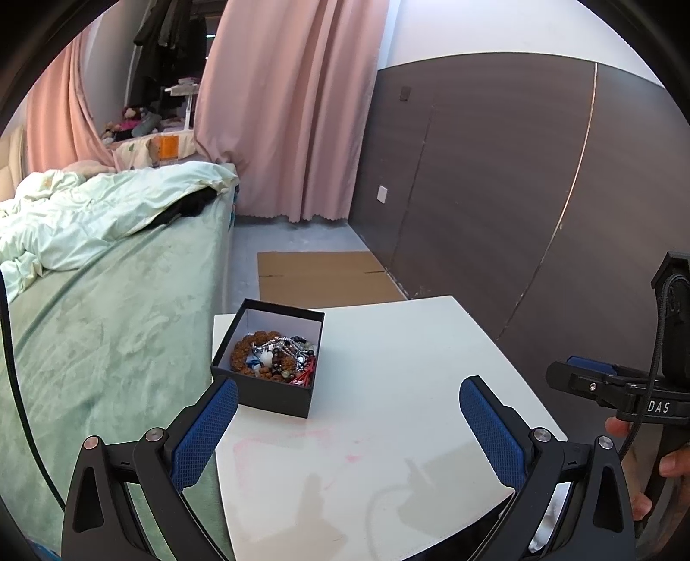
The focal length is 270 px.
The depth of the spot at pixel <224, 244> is 0.65 m.
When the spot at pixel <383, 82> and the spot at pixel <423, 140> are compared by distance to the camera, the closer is the spot at pixel <423, 140>.
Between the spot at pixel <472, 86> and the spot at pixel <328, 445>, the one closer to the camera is the spot at pixel <328, 445>.
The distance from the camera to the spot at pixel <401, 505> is 0.19 m.
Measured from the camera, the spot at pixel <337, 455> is 0.23 m away.
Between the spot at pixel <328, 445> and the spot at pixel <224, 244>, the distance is 0.60 m.
